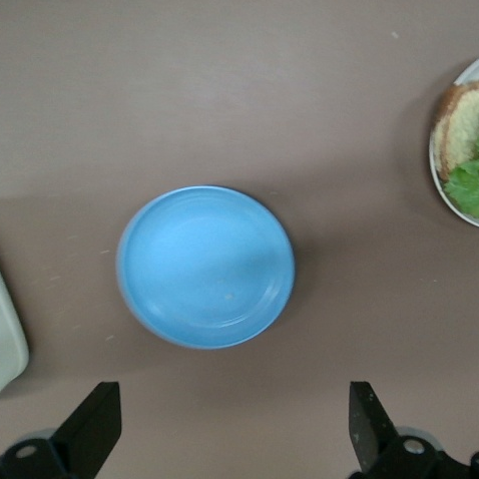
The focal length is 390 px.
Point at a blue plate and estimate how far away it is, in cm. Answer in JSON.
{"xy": [207, 266], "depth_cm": 46.6}
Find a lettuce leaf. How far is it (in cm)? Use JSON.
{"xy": [472, 187], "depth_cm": 41.5}
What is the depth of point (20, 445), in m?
0.10
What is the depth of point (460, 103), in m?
0.39
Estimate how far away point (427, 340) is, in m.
0.51
